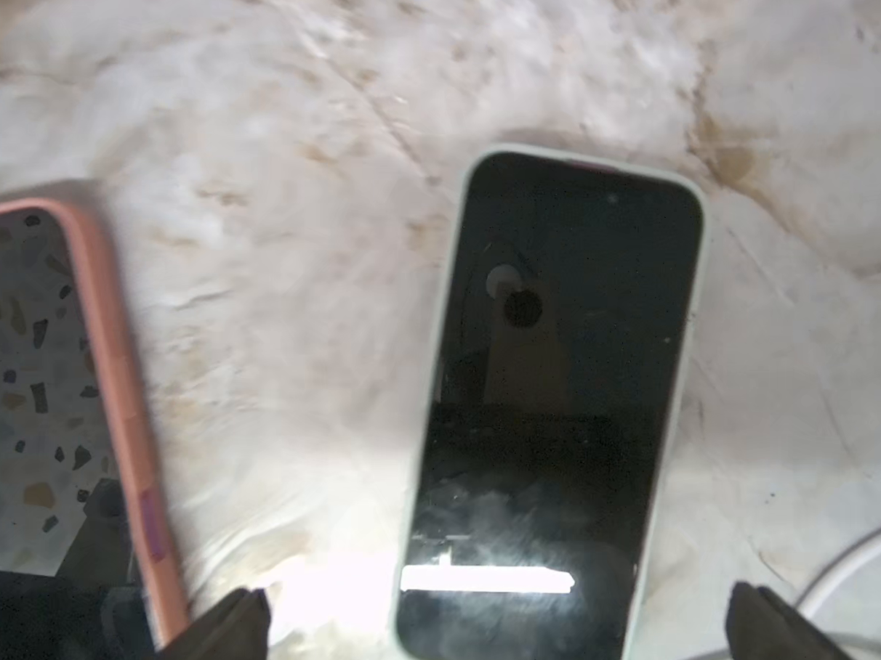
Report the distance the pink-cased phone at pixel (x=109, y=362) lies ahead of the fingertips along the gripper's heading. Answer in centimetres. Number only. 6.1
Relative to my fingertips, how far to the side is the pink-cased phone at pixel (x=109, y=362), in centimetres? left 11.7
